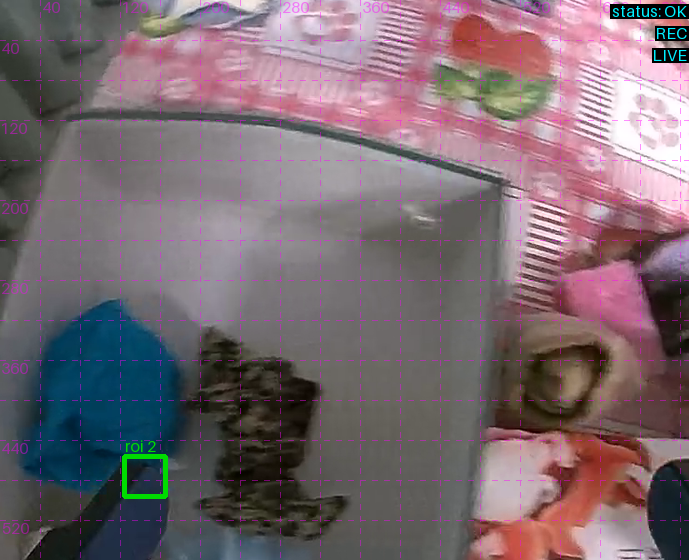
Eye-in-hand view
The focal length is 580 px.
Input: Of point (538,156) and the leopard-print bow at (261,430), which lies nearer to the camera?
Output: leopard-print bow at (261,430)
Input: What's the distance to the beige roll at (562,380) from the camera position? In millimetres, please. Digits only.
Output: 240
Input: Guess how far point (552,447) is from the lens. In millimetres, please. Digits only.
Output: 237
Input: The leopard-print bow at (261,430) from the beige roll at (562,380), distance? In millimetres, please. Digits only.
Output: 135
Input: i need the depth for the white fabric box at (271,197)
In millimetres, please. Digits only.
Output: 298
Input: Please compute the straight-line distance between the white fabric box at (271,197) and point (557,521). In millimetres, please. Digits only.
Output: 211
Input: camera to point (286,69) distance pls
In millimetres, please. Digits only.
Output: 355
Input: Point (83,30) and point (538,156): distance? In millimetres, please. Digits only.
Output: 935
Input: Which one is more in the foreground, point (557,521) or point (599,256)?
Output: point (557,521)
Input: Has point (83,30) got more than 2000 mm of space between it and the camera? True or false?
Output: False
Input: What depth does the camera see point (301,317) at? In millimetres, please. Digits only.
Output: 309
